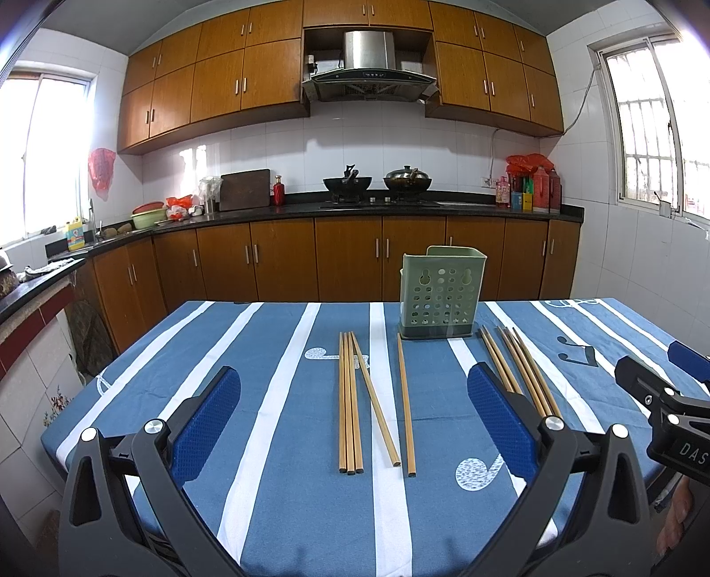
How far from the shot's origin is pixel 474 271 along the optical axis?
0.394 metres

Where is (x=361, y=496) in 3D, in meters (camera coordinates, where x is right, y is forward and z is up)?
(0.006, 0.185, -0.178)

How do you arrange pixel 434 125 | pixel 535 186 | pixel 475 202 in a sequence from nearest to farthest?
1. pixel 535 186
2. pixel 434 125
3. pixel 475 202

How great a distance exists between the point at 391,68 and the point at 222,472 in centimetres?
204.6

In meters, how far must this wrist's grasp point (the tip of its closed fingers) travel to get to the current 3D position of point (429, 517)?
0.167

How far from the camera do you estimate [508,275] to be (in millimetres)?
1602

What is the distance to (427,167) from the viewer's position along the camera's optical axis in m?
1.893

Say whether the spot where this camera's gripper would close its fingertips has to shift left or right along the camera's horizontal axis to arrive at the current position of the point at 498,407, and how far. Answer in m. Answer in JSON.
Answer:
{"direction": "right", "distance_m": 0.052}

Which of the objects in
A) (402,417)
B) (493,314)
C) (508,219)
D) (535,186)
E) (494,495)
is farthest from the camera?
(535,186)

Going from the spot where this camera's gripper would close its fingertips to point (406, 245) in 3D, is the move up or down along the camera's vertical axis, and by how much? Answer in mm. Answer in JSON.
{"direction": "up", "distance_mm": 276}

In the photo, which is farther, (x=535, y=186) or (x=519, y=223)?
(x=535, y=186)

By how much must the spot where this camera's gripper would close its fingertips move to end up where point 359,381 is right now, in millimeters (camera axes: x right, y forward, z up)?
(7, 211, -86)

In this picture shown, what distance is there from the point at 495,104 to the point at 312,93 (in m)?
1.277

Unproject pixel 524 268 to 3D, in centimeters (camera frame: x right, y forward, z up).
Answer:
(114.3, 158.7, 13.4)

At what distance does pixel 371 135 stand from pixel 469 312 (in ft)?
5.957

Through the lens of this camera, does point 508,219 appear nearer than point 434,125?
Yes

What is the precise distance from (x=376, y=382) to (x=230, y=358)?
22.5cm

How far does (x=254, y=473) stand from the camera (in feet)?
0.660

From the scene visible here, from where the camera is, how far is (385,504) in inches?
6.94

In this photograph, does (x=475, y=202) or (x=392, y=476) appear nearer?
(x=392, y=476)

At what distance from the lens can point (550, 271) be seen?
1594 millimetres

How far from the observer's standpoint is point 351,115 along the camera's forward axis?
1.752 meters

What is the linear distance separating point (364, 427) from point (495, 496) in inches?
6.19

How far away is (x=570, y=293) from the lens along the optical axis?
166.1cm

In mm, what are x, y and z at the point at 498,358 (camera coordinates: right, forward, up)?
(218, 362, -106)

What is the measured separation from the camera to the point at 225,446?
0.227 meters

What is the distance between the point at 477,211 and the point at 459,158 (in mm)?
698
